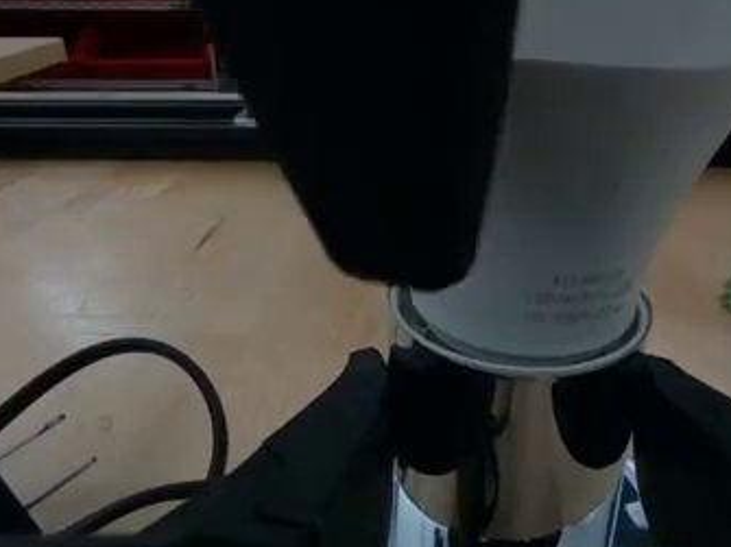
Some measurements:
<question>Using depth, how far is the point at (201, 173) from the point at (132, 312), in inches? Just the number.</question>
<answer>5.9</answer>
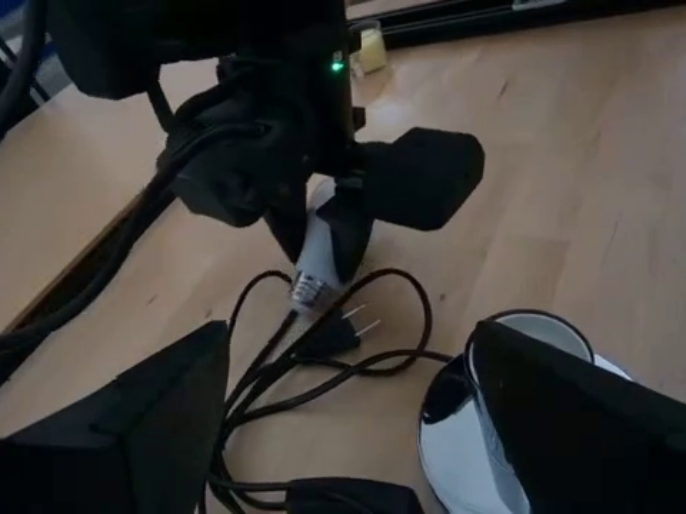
<question>Using depth, how far is the point at (506, 86) from the point at (163, 433), in inches? Just the number.</question>
<answer>17.5</answer>
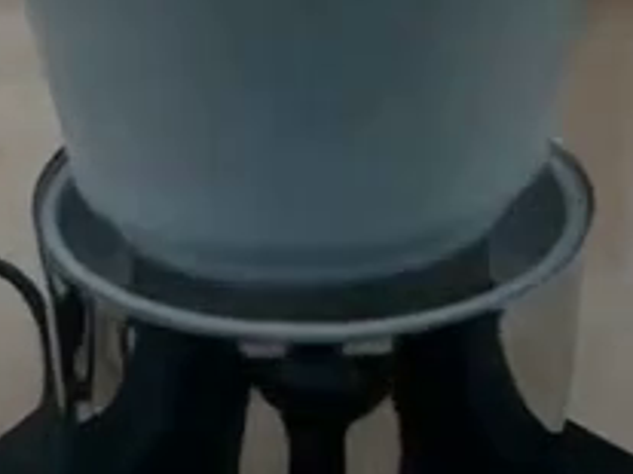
<question>Using depth, how far is the point at (551, 454) from the point at (481, 166), in inches? Just the number.</question>
<answer>1.1</answer>
